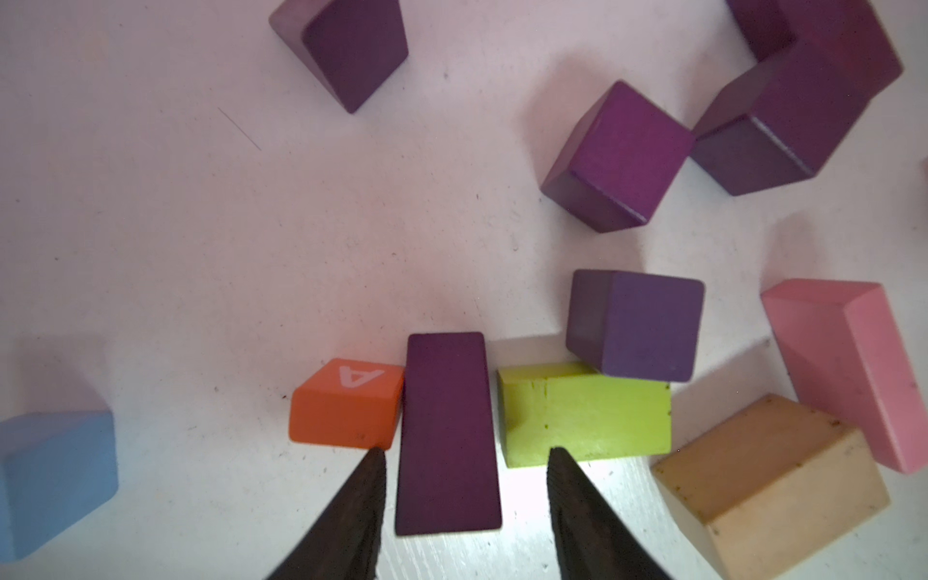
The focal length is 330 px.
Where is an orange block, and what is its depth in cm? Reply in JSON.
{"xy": [346, 406], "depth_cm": 9.5}
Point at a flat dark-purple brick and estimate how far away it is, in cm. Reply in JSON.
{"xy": [447, 431], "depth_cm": 10.2}
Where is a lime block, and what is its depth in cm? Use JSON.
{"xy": [583, 411], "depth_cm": 11.4}
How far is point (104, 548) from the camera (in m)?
0.12
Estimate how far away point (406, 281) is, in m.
0.12
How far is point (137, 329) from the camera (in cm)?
11.8
